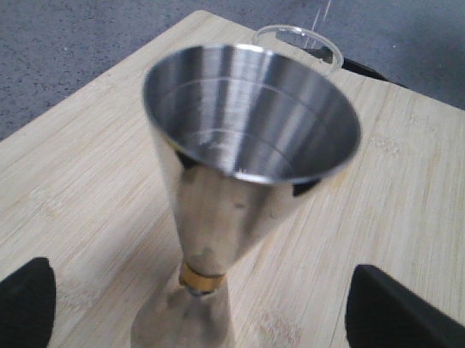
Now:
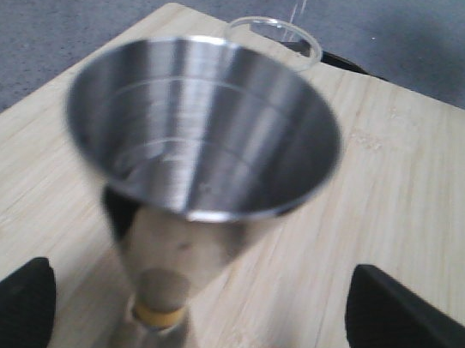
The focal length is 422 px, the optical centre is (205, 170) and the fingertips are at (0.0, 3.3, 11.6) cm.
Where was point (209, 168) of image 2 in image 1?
[248, 155]
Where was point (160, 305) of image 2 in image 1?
[204, 268]
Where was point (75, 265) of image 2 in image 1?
[120, 245]
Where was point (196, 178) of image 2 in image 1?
[236, 164]
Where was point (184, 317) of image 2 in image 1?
[222, 285]
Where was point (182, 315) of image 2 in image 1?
[220, 282]
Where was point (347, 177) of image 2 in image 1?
[365, 178]
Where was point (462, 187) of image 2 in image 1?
out of view
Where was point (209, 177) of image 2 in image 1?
[248, 163]
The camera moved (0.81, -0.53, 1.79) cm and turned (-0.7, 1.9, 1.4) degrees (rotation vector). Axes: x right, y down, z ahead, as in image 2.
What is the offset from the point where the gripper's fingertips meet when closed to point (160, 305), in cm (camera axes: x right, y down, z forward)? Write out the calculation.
Same point in image 1: (204, 268)
Lens distortion: small
Corrected for the turn = (204, 268) rotated by (0.7, -1.9, -1.4) degrees = (192, 263)
Shift in y = 263 − 305 = -42 px
Pixels from centre = 263 − 170 = 93 px
Depth = (focal length × move down − pixels from centre × move ahead) / shift = (422 × (-0.53) − 93 × 1.79) / (-42) = (-223.66 − 166.47) / (-42) = -390.13 / (-42) = 9.3 cm
Right of the camera = (x − centre x) × depth / focal length = (160 − 205) × 9.3 / 422 = -1.0 cm
Down from the camera = (y − centre y) × depth / focal length = (305 − 170) × 9.3 / 422 = 3.0 cm
Offset = (right, down, depth) − fingertips = (-1.0, 3.0, 9.3) − (0.0, 3.3, 11.6) = (-1.0, -0.3, -2.3) cm
Between the fingers? maybe
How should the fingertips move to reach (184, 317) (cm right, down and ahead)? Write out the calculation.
Same point in image 1: (222, 285)
Lens distortion: small
Corrected for the turn = (222, 285) rotated by (0.7, -1.9, -1.4) degrees = (211, 279)
Shift in y = 279 − 317 = -38 px
Pixels from centre = 279 − 170 = 109 px
Depth = (focal length × move down − pixels from centre × move ahead) / shift = (422 × (-0.53) − 109 × 1.79) / (-38) = (-223.66 − 195.11) / (-38) = -418.77 / (-38) = 11.0 cm
Right of the camera = (x − centre x) × depth / focal length = (184 − 205) × 11.0 / 422 = -0.5 cm
Down from the camera = (y − centre y) × depth / focal length = (317 − 170) × 11.0 / 422 = 3.8 cm
Offset = (right, down, depth) − fingertips = (-0.5, 3.8, 11.0) − (0.0, 3.3, 11.6) = (-0.5, 0.5, -0.6) cm
Between the fingers? yes
